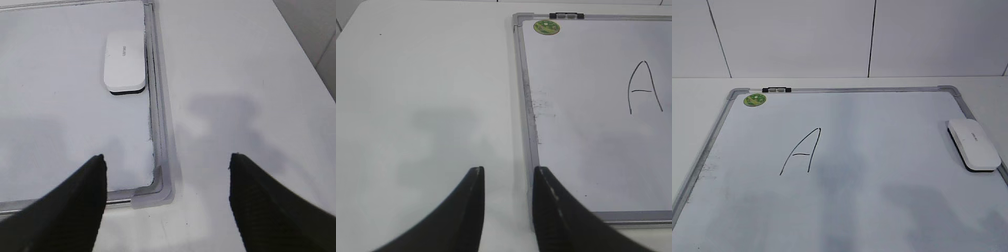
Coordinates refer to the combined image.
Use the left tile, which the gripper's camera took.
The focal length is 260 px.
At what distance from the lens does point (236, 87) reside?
401mm

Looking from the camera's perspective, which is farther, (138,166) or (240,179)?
(138,166)

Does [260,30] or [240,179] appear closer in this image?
[240,179]

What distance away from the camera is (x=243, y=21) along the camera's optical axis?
49.8cm

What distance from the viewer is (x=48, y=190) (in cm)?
31.0

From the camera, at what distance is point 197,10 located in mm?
523

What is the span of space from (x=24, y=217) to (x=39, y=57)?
17.40 inches

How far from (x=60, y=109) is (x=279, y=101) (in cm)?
32.4

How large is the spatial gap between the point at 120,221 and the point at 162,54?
11.07 inches

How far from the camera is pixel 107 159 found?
0.331 m

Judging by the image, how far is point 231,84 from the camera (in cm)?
40.5

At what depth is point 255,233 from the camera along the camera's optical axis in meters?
0.090

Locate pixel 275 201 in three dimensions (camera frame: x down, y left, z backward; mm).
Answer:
(26, -32, -78)

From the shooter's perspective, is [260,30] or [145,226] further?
[260,30]

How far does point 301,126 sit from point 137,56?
10.29 inches

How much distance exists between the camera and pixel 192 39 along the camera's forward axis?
47.3cm

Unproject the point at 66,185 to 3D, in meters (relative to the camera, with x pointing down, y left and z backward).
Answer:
(0.023, 0.035, -0.088)
